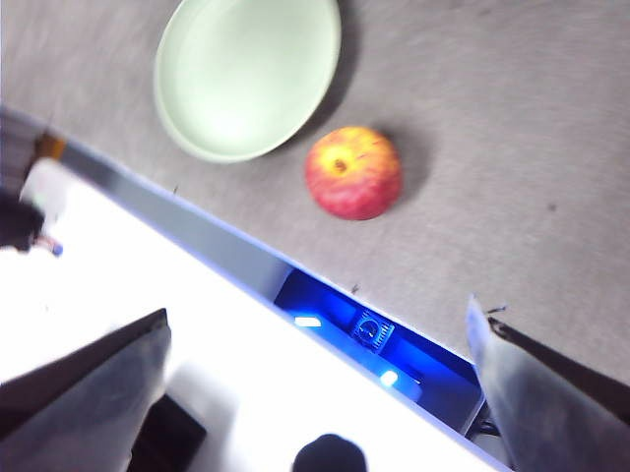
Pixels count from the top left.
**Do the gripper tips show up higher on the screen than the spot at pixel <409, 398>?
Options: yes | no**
yes

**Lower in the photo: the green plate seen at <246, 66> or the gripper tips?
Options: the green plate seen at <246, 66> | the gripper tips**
the gripper tips

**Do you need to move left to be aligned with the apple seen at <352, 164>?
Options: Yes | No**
No

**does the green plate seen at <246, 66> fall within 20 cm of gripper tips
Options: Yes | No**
No

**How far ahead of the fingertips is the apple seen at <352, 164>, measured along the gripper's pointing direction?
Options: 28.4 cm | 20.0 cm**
20.0 cm

